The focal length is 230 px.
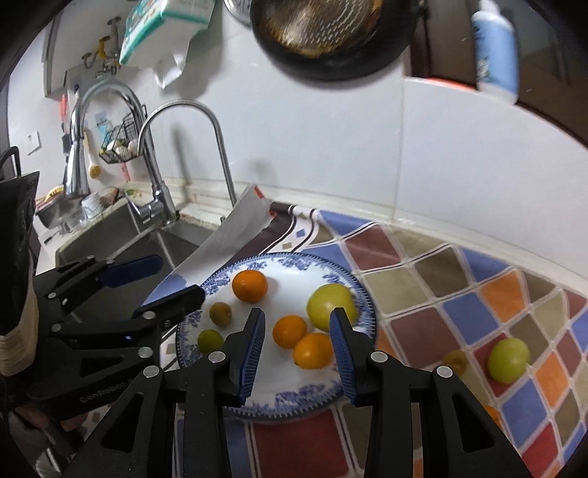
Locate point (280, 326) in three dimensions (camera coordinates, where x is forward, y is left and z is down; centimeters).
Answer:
(20.9, 1.6, 7.0)

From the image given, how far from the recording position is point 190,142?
450 mm

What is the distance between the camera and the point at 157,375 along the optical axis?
61 millimetres

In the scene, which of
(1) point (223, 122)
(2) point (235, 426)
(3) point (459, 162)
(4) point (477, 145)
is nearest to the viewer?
(2) point (235, 426)

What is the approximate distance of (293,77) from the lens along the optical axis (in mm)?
256

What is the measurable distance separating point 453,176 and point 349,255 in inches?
7.38

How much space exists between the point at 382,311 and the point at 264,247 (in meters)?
0.202

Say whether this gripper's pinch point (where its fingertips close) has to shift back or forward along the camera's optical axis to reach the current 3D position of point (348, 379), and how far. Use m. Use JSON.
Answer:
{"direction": "back", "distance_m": 0.060}

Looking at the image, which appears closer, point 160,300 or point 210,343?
point 160,300

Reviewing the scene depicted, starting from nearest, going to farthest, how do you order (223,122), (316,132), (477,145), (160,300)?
(160,300) → (477,145) → (316,132) → (223,122)

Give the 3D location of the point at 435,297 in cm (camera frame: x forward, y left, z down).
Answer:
(24.6, -17.6, 5.6)

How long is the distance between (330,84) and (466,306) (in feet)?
1.117

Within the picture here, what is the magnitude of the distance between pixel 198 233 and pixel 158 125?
366mm

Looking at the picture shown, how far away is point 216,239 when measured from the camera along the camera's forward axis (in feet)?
1.035

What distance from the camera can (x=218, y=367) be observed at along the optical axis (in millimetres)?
72

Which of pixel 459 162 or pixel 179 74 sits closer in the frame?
pixel 459 162

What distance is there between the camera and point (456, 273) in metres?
0.254

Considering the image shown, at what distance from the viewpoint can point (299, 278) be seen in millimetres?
288

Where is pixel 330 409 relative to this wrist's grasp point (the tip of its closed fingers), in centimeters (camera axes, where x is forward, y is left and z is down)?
(3.3, -2.8, 10.0)

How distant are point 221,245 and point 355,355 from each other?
29.0 centimetres

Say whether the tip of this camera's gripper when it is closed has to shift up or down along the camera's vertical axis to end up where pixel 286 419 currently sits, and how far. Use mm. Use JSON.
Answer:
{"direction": "down", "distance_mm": 97}

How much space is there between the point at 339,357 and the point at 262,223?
32.5 centimetres

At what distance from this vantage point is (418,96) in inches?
7.66

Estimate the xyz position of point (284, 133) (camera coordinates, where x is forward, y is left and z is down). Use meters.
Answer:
(0.325, 0.020, -0.190)

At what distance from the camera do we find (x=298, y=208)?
35.9 cm

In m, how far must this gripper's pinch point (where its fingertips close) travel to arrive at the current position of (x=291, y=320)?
0.087

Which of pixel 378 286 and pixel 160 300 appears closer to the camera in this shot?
pixel 160 300
